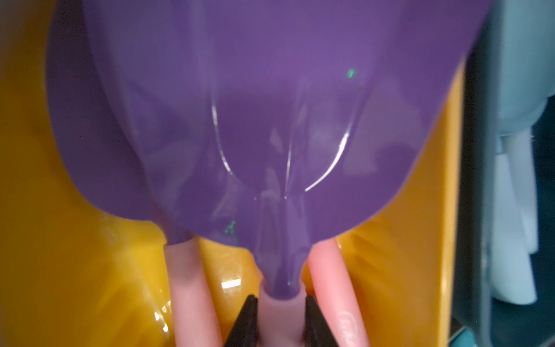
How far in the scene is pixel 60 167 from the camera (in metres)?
0.087

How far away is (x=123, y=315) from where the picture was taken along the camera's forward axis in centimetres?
10.6

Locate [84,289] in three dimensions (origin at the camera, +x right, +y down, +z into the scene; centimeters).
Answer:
(-8.9, 4.6, 8.9)

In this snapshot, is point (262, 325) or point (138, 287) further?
point (138, 287)

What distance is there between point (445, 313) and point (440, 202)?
0.051m

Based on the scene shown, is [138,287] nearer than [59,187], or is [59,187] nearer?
[59,187]

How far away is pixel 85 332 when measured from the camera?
0.281 ft

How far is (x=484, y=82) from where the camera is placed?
6.9cm

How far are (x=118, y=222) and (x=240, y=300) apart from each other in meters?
0.087

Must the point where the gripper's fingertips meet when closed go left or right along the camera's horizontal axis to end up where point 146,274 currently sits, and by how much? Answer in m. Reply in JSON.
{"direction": "left", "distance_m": 0.078}

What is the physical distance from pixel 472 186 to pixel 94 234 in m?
0.180

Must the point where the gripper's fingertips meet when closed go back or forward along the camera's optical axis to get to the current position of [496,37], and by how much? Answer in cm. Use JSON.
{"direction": "back", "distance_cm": 3.1}

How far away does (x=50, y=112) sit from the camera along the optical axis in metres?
0.076

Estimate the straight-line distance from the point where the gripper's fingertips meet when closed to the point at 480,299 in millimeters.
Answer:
102

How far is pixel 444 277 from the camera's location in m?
0.081

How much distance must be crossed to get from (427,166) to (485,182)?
0.028 metres

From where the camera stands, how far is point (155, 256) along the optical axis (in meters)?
0.114

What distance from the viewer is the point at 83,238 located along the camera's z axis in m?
0.093

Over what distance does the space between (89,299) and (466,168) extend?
0.593 ft

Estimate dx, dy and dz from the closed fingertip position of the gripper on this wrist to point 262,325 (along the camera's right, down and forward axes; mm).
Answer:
(-6, 1, -20)

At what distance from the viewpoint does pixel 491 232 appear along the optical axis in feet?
0.288

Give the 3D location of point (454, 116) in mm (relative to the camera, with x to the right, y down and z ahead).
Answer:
(60, -21, 66)

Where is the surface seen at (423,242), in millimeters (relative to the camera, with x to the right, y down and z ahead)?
(64, 25, 85)

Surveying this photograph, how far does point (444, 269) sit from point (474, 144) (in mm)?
50

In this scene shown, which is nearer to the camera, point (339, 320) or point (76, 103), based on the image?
point (76, 103)
